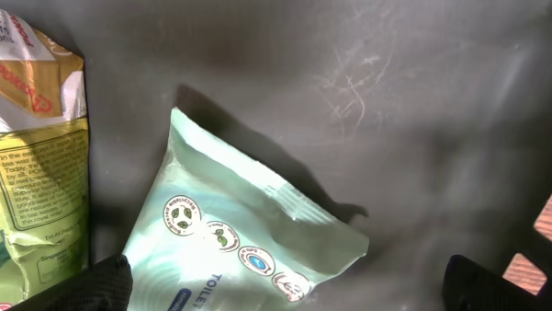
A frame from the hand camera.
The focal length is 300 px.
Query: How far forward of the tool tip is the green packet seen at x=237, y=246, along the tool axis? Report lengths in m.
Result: 0.014 m.
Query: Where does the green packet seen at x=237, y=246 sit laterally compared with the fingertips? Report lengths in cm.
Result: Left 1.5 cm.
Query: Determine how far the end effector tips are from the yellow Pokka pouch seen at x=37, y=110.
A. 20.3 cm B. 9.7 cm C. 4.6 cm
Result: B
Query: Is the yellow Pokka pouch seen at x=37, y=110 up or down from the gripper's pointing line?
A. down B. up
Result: B
